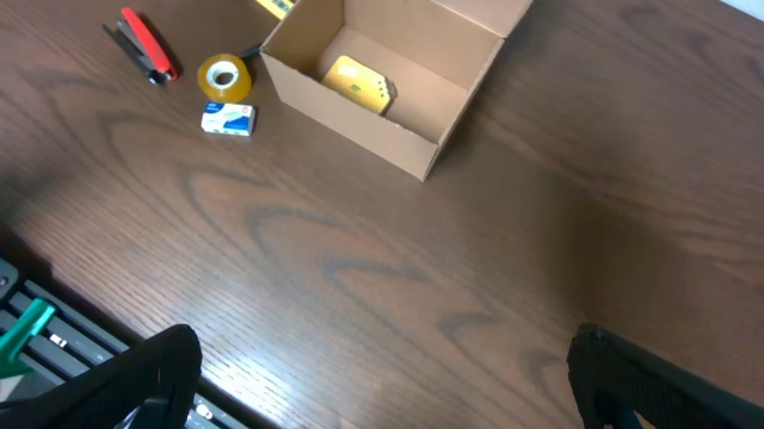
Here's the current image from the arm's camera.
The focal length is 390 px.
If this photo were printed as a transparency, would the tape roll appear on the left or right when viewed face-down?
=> right
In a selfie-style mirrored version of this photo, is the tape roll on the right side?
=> yes
